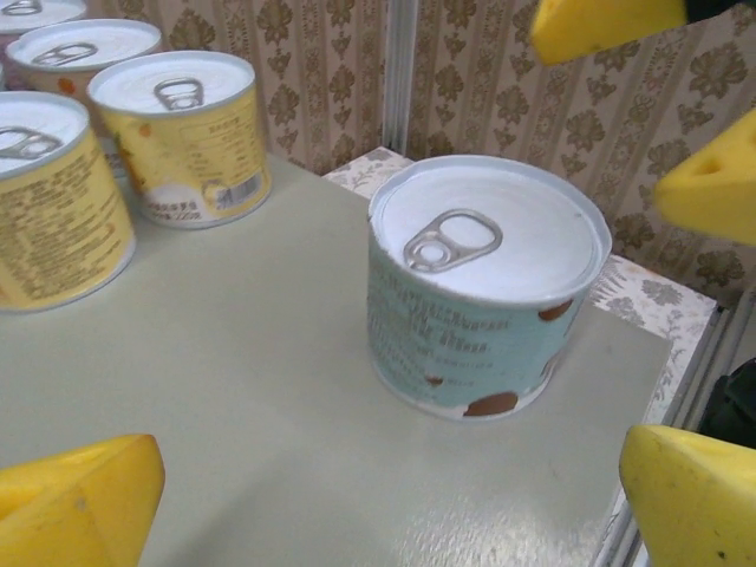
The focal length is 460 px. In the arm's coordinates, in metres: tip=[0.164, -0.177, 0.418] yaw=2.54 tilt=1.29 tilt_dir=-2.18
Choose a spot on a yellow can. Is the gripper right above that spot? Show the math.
Yellow can: at (66, 233)
Spot straight below the gripper: (383, 549)
Error right in the image ≈ -0.127 m
Error up in the image ≈ 0.102 m
Image right, in the arm's axes = (cos(yaw), sin(yaw)) = (cos(2.54), sin(2.54)) = (-0.824, 0.566)
Image up, in the arm's axes = (-sin(yaw), cos(yaw)) = (-0.566, -0.824)
Move = error right · image right + error up · image up = -0.127 · (-0.824, 0.566) + 0.102 · (-0.566, -0.824) = (0.047, -0.156) m
Goal = tip + move = (0.164, -0.177) + (0.047, -0.156) = (0.211, -0.333) m
Distance to move = √(0.047² + (-0.156)²) = 0.163 m
Lined up (within 0.02 m)? 0.163 ≥ 0.02, so no
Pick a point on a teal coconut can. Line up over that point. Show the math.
Teal coconut can: at (489, 251)
Spot straight below the gripper: (383, 549)
Error right in the image ≈ 0.029 m
Error up in the image ≈ 0.061 m
Image right, in the arm's axes = (cos(yaw), sin(yaw)) = (cos(2.54), sin(2.54)) = (-0.824, 0.566)
Image up, in the arm's axes = (-sin(yaw), cos(yaw)) = (-0.566, -0.824)
Move = error right · image right + error up · image up = 0.029 · (-0.824, 0.566) + 0.061 · (-0.566, -0.824) = (-0.058, -0.034) m
Goal = tip + move = (0.164, -0.177) + (-0.058, -0.034) = (0.106, -0.211) m
Distance to move = √((-0.058)² + (-0.034)²) = 0.067 m
Lined up before moving (within 0.02 m)? 0.067 ≥ 0.02, so no
